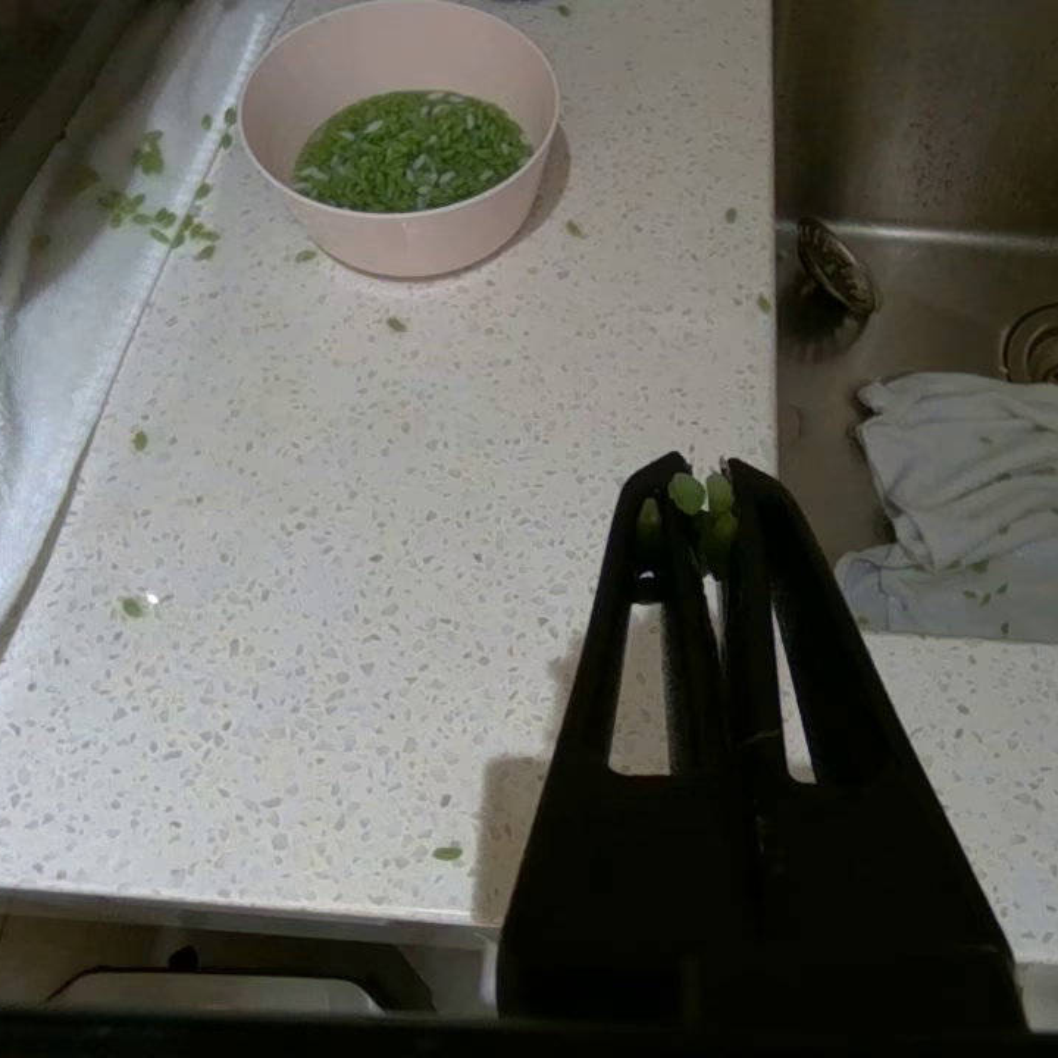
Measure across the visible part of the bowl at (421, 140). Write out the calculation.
Actual span ≈ 12.4 cm
Endpoints: (246, 82), (539, 179)
Span in pixels = √((539 - 246)² + (179 - 82)²) = 309 px
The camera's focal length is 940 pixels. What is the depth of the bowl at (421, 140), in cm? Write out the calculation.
Depth = focal length × actual span / span in pixels = 940 × 12.4 / 309 = 37.7 cm
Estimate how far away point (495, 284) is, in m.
0.38
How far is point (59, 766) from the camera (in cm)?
30.6
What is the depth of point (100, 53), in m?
0.39
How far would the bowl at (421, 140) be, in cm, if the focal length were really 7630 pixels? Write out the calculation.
Depth = focal length × actual span / span in pixels = 7630 × 12.4 / 309 = 306.2 cm
